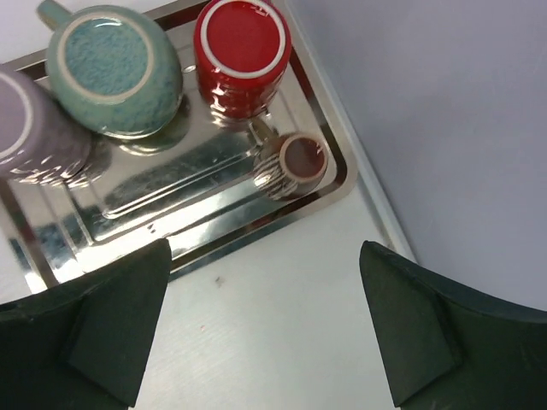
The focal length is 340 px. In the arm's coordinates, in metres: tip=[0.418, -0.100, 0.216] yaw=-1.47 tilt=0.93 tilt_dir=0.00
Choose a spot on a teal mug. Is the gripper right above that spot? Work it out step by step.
Teal mug: pixel (113, 66)
Spot straight below the gripper: (242, 231)
Offset right in the picture ≈ -0.107 m
Offset up in the picture ≈ 0.132 m
Picture right, in the arm's axes = (cos(yaw), sin(yaw)) = (cos(-1.47), sin(-1.47)) = (0.101, -0.995)
Picture up, in the arm's axes = (-sin(yaw), cos(yaw)) = (0.995, 0.101)
Move = offset right × picture right + offset up × picture up = -0.107 × (0.101, -0.995) + 0.132 × (0.995, 0.101) = (0.121, 0.120) m
New position = tip + move = (0.418, -0.100) + (0.121, 0.120) = (0.539, 0.020) m
Distance to move = √(0.121² + 0.120²) = 0.170 m
Lined up (within 0.02 m)? 0.170 ≥ 0.02, so no
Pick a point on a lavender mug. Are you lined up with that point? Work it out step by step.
Lavender mug: pixel (44, 147)
Spot straight below the gripper: (242, 231)
Offset right in the picture ≈ -0.159 m
Offset up in the picture ≈ 0.068 m
Picture right, in the arm's axes = (cos(yaw), sin(yaw)) = (cos(-1.47), sin(-1.47)) = (0.101, -0.995)
Picture up, in the arm's axes = (-sin(yaw), cos(yaw)) = (0.995, 0.101)
Move = offset right × picture right + offset up × picture up = -0.159 × (0.101, -0.995) + 0.068 × (0.995, 0.101) = (0.052, 0.165) m
New position = tip + move = (0.418, -0.100) + (0.052, 0.165) = (0.470, 0.065) m
Distance to move = √(0.052² + 0.165²) = 0.173 m
Lined up (within 0.02 m)? 0.173 ≥ 0.02, so no
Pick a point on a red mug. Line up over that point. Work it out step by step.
Red mug: pixel (242, 36)
Spot straight below the gripper: (242, 231)
Offset right in the picture ≈ -0.006 m
Offset up in the picture ≈ 0.163 m
Picture right, in the arm's axes = (cos(yaw), sin(yaw)) = (cos(-1.47), sin(-1.47)) = (0.101, -0.995)
Picture up, in the arm's axes = (-sin(yaw), cos(yaw)) = (0.995, 0.101)
Move = offset right × picture right + offset up × picture up = -0.006 × (0.101, -0.995) + 0.163 × (0.995, 0.101) = (0.162, 0.022) m
New position = tip + move = (0.418, -0.100) + (0.162, 0.022) = (0.580, -0.078) m
Distance to move = √(0.162² + 0.022²) = 0.163 m
Lined up already (within 0.02 m)? 0.163 ≥ 0.02, so no
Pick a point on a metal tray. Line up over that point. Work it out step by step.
Metal tray: pixel (179, 185)
Spot straight below the gripper: (242, 231)
Offset right in the picture ≈ -0.065 m
Offset up in the picture ≈ 0.048 m
Picture right, in the arm's axes = (cos(yaw), sin(yaw)) = (cos(-1.47), sin(-1.47)) = (0.101, -0.995)
Picture up, in the arm's axes = (-sin(yaw), cos(yaw)) = (0.995, 0.101)
Move = offset right × picture right + offset up × picture up = -0.065 × (0.101, -0.995) + 0.048 × (0.995, 0.101) = (0.041, 0.070) m
New position = tip + move = (0.418, -0.100) + (0.041, 0.070) = (0.459, -0.030) m
Distance to move = √(0.041² + 0.070²) = 0.081 m
Lined up already (within 0.02 m)? 0.081 ≥ 0.02, so no
